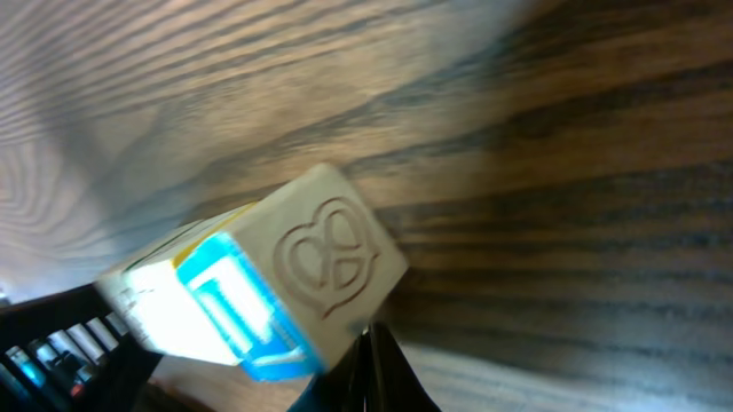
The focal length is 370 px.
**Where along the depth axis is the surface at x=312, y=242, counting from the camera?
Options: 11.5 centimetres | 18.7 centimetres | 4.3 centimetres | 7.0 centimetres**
7.0 centimetres

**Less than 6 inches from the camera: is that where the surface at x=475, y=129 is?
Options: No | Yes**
Yes

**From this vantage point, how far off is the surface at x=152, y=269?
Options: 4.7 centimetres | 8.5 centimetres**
8.5 centimetres

